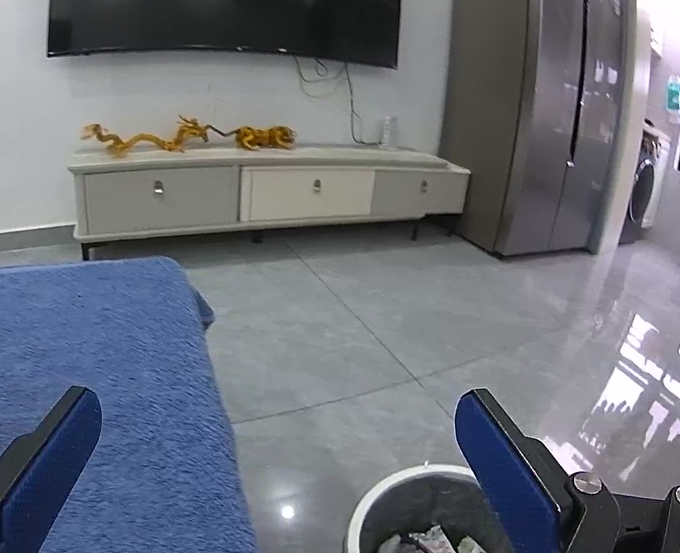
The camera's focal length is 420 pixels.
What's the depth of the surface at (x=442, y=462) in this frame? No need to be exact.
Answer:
3 ft
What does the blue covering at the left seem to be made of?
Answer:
It seems to be made of soft, fuzzy fabric.
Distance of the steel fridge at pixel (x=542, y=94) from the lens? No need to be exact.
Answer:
5 ft
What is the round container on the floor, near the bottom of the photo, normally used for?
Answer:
Holding rubbish
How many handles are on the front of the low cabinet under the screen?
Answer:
Three handles
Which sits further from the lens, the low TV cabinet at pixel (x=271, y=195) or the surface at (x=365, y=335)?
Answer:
the low TV cabinet at pixel (x=271, y=195)
